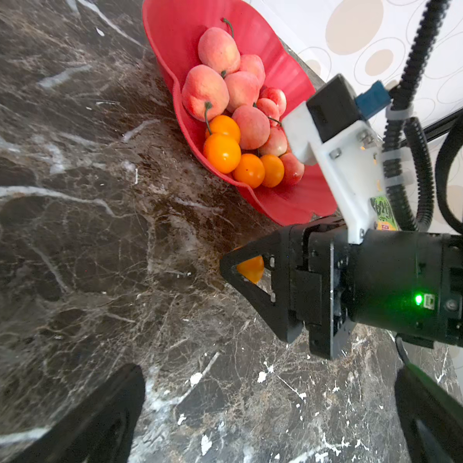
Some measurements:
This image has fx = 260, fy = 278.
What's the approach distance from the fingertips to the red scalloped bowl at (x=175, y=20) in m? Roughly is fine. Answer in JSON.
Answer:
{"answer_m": 0.21}
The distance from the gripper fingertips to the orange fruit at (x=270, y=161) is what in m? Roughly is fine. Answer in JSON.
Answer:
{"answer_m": 0.22}
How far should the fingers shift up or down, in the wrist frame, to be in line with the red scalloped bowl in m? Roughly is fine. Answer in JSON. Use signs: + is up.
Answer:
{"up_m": 0.14}
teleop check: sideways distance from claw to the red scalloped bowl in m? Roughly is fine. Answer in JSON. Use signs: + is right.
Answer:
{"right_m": -0.08}
